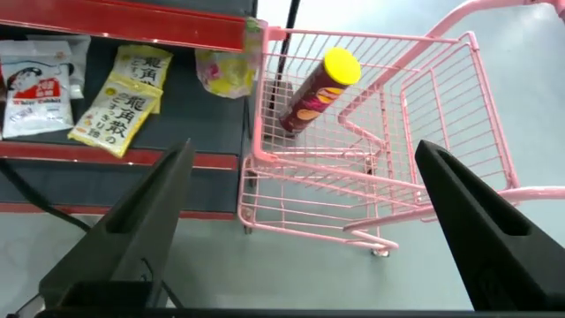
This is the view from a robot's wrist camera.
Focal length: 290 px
In this photo, of point (228, 194) and point (527, 37), the more distant one is point (527, 37).
The z-distance from the camera to point (163, 20) is thirty-two centimetres.
Checking point (320, 283) against point (475, 25), the one with less depth is point (320, 283).
The z-distance from the camera to point (456, 296) is one hundred nineteen centimetres.
The real-world distance between point (267, 203) and point (456, 296) is approximately eighty-seven centimetres.
From the viewpoint of this photo, point (267, 203) is one hundred thirteen centimetres away.
The distance from point (475, 25) to point (320, 283) is one hundred ninety-one centimetres.
